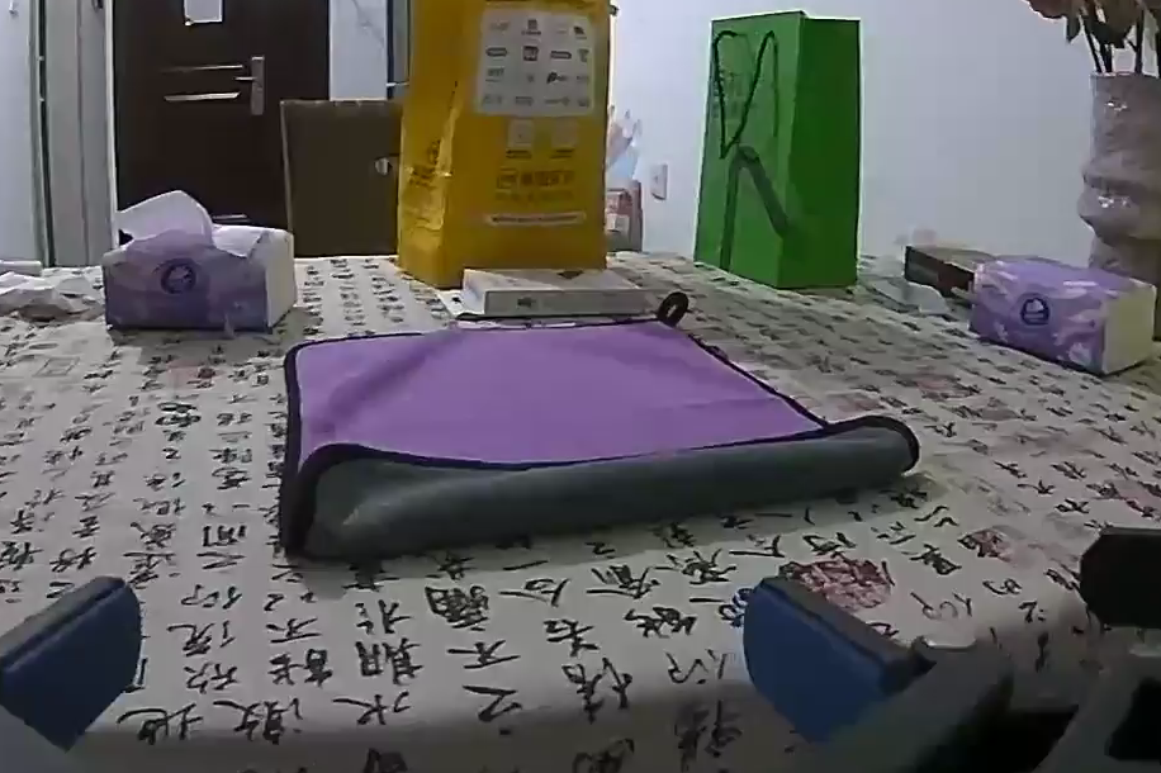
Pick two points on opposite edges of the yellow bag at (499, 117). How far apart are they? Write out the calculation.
True span ≈ 19.3 cm
Edges: (404, 115), (605, 120)
Span in pixels = √((605 − 404)² + (120 − 115)²) = 201 px
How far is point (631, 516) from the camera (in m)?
0.39
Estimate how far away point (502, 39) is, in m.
0.80
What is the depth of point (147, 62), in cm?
474.7
